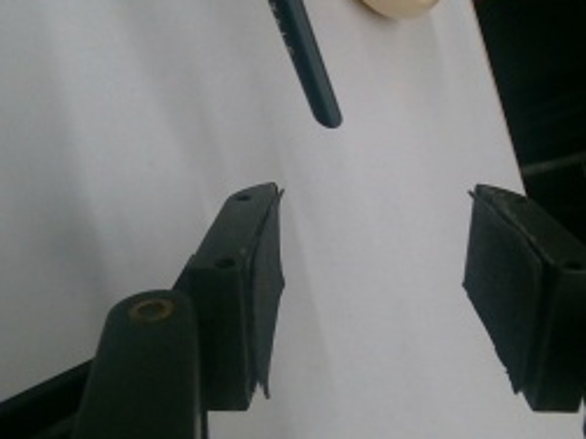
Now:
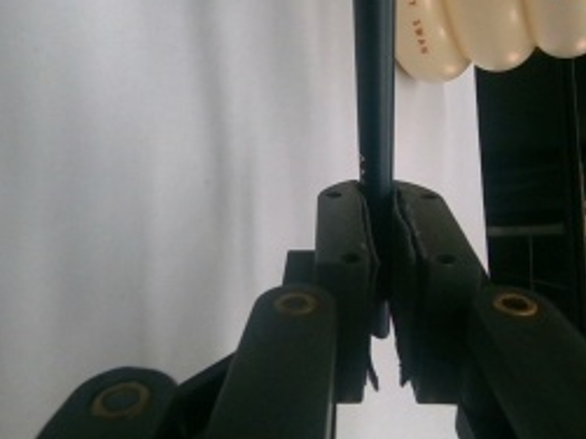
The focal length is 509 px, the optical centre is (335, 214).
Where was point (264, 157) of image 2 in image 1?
[221, 130]
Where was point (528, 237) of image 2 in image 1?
[581, 164]
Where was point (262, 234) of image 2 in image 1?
hidden
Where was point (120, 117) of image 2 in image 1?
[31, 118]
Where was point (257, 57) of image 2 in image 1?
[190, 28]
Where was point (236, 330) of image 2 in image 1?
hidden
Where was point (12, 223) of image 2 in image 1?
out of view
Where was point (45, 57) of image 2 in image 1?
out of view
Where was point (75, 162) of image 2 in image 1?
out of view
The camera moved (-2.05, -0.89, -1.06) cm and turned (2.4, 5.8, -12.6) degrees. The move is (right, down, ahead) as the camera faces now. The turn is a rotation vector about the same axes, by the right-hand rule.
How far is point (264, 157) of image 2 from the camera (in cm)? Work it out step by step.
Same point in image 1: (221, 130)
Lens distortion: small
With the camera's turn undone = (221, 130) rotated by (-2.4, -5.8, 12.6) degrees = (186, 121)
Disparity in x = 186 - 264 = -78 px
Pixels from centre = 186 - 335 = -149 px
Depth = (focal length * move right - pixels from centre * move ahead) / disparity = (509 * (-2.05) - (-149) * (-1.06)) / (-78) = (-1043.45 - 157.94) / (-78) = -1201.39 / (-78) = 15.4 cm
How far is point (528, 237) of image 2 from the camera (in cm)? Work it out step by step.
Same point in image 1: (581, 164)
Lens distortion: small
With the camera's turn undone = (581, 164) rotated by (-2.4, -5.8, 12.6) degrees = (523, 234)
Disparity in x = 523 - 528 = -5 px, too small to triangulate
Depth by eye ~ 157.4 cm
